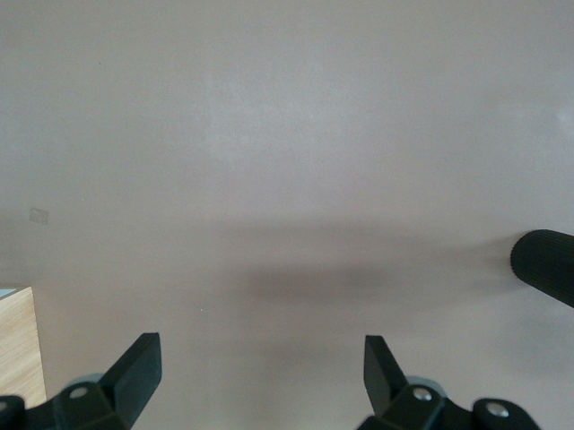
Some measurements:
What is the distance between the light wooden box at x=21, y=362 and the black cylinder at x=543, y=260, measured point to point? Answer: 82.7cm.
